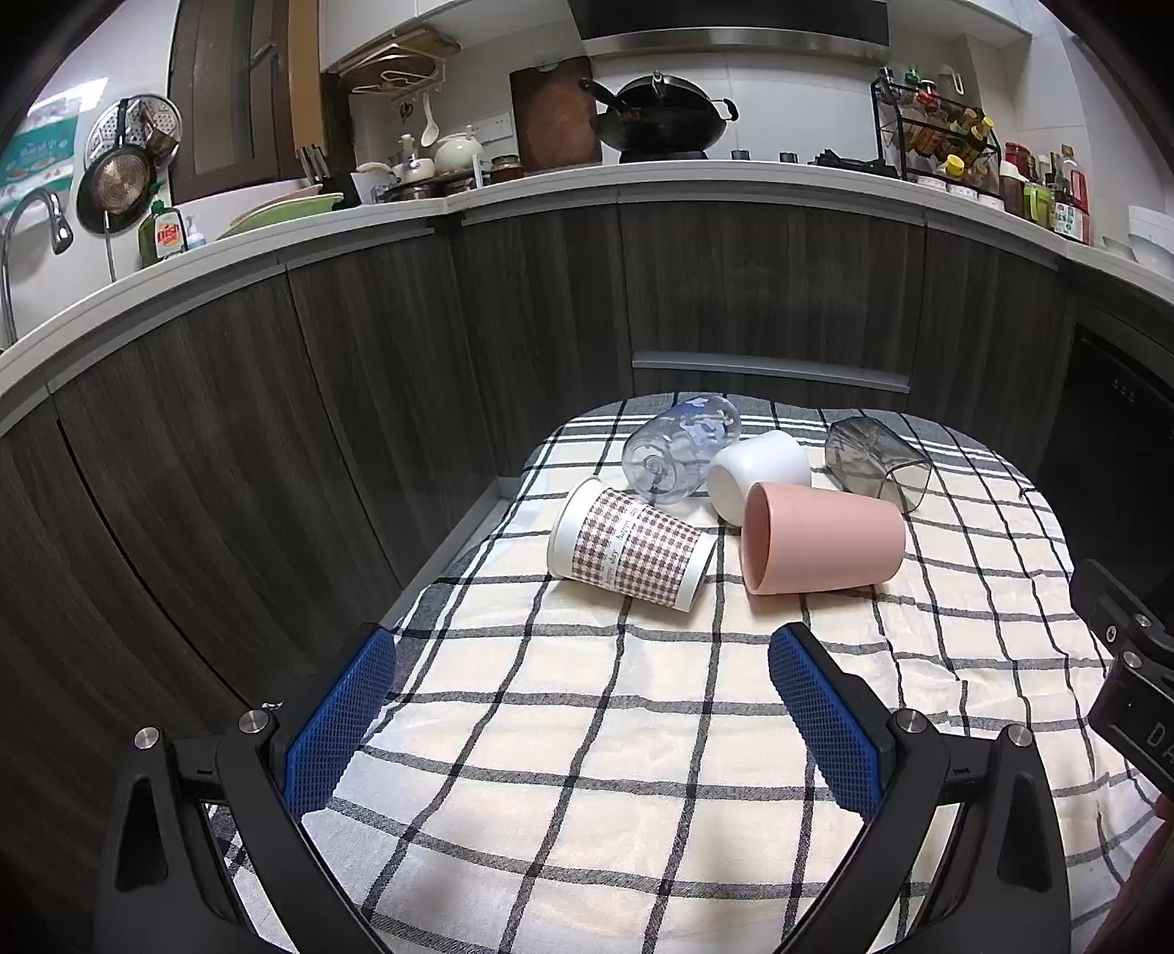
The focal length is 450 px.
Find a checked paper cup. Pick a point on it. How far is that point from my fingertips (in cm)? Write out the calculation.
Where the fingertips would meet: at (581, 615), depth ≈ 13.1 cm
Checked paper cup: at (609, 541), depth ≈ 26.9 cm
Forward = object depth - fingertip depth = 26.9 - 13.1 = 13.8 cm
Right of the fingertips ≈ 1.7 cm
Down from the fingertips ≈ -0.9 cm
Total distance = sqrt(forward^2 + right^2 + down^2) = sqrt(13.8^2 + 1.7^2 + (-0.9)^2) = 13.9 cm
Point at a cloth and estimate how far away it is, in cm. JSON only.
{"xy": [580, 766], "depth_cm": 20.2}
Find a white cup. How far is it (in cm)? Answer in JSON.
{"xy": [768, 459], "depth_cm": 31.6}
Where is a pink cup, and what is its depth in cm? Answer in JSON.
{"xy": [805, 538], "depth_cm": 24.5}
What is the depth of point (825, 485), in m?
0.380
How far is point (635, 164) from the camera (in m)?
0.642
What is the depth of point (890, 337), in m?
0.683
